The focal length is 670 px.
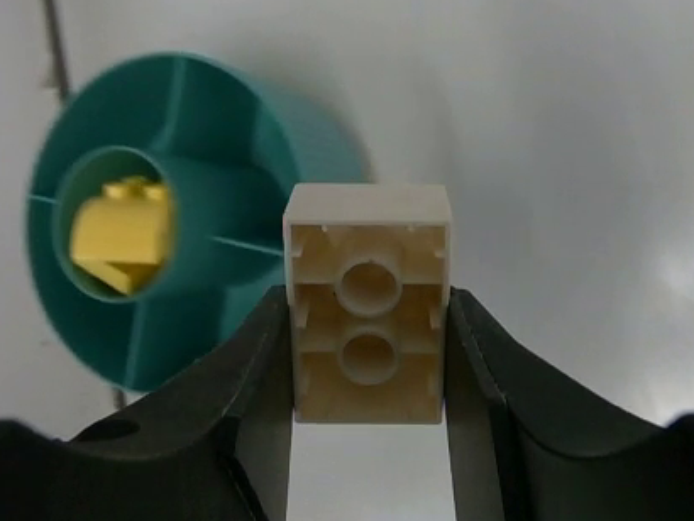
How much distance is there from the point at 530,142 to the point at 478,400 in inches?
9.58

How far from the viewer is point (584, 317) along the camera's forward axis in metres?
0.310

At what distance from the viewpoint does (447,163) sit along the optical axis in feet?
1.089

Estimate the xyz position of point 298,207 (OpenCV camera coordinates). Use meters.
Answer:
(-0.010, -0.011, 0.134)

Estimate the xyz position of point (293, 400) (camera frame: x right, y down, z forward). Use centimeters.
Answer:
(-1.1, 2.8, 13.8)

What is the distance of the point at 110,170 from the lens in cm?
28.0

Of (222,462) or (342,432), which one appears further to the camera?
(342,432)

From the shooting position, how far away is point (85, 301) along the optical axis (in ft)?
1.089

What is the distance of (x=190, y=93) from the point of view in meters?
0.289

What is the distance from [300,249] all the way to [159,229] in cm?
12.8

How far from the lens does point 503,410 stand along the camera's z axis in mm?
84

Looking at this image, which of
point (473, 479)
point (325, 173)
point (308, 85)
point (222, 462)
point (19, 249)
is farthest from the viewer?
point (19, 249)

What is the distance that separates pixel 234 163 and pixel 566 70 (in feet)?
0.542

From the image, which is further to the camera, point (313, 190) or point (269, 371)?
point (313, 190)

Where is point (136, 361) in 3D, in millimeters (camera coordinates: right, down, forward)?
(-91, 43, 297)

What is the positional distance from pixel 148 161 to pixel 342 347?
0.166m

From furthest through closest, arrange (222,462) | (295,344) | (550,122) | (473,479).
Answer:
(550,122)
(295,344)
(473,479)
(222,462)

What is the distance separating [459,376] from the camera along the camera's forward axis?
0.115m

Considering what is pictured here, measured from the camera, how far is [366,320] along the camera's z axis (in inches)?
5.43

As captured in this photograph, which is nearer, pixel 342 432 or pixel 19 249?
pixel 342 432

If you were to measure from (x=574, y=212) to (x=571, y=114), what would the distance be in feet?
0.153

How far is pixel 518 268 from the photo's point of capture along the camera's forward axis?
12.63 inches

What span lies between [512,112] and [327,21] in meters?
0.114
